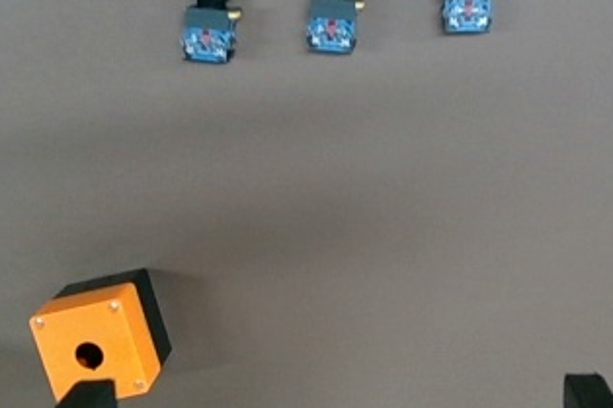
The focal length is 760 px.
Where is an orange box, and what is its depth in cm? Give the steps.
Pixel: (98, 330)
Edge pixels: (83, 283), (120, 399)
Apparent span = sqrt((120 - 83)^2 + (399 - 283)^2) = 122 px
Real span: about 9.3 cm
Depth = focal length * real span / apparent span = 760 * 9.3 / 122 = 57.9 cm
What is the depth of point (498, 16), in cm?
58.0
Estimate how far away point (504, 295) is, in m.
0.621
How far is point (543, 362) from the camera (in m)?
0.631
